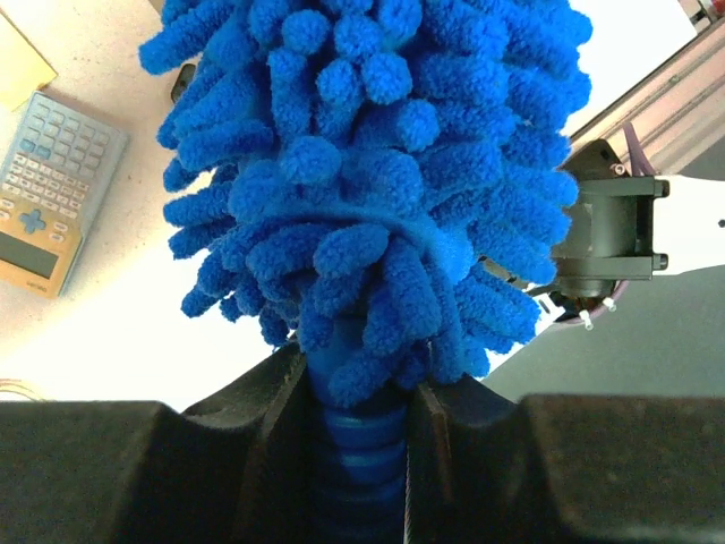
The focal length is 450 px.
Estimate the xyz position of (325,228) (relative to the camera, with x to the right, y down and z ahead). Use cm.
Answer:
(-0.8, -0.9, 9.3)

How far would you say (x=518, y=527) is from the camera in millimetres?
43

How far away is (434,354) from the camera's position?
9.4 cm

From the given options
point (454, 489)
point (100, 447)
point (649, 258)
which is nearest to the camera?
point (100, 447)

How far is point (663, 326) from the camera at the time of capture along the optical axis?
1.487 feet

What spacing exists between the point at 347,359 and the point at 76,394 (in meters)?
0.418

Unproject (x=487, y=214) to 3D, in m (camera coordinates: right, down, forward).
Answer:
(0.027, -0.012, 0.096)

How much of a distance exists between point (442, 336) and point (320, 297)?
2.7 centimetres

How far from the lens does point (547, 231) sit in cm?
9.7

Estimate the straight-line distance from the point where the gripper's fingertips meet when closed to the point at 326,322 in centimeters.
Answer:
5.4

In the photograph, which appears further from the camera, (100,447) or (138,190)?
(138,190)

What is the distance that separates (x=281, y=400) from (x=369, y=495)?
3.5cm

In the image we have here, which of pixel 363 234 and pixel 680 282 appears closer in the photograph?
pixel 363 234

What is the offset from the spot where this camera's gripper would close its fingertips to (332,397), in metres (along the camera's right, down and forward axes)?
(-0.005, 0.009, -0.053)

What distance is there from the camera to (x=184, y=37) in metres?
0.101

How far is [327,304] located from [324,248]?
1.3cm

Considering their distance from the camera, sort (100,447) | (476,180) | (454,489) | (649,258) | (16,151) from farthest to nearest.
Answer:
(16,151)
(649,258)
(476,180)
(454,489)
(100,447)

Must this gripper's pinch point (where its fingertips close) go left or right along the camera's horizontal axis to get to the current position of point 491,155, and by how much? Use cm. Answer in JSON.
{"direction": "right", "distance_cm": 2.7}

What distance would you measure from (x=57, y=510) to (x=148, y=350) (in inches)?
16.73

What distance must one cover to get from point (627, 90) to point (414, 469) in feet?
1.533

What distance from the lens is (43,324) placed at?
0.399 metres

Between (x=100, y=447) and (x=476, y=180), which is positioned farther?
(x=476, y=180)

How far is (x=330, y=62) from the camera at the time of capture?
89 mm

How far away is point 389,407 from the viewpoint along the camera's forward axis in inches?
3.89

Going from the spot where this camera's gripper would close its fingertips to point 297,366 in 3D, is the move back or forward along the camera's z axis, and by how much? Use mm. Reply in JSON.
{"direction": "back", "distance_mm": 48}

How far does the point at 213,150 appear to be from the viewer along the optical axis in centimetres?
9.6

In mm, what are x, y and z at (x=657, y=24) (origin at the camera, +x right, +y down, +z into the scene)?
(284, -238, 424)
